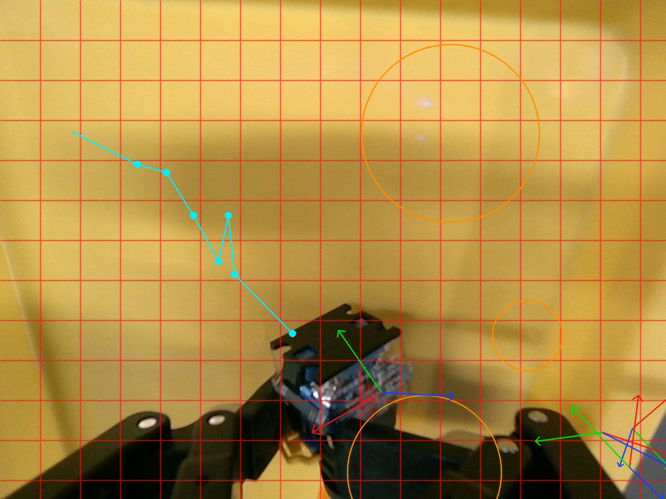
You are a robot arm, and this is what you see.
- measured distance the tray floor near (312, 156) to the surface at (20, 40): 0.107 metres
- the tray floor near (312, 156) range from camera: 0.130 metres
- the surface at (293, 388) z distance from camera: 0.118 metres
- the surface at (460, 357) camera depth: 0.147 metres
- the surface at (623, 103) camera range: 0.107 metres
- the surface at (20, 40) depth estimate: 0.135 metres
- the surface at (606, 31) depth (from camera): 0.101 metres
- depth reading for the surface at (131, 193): 0.149 metres
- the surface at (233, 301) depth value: 0.158 metres
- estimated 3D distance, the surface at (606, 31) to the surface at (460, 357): 0.107 metres
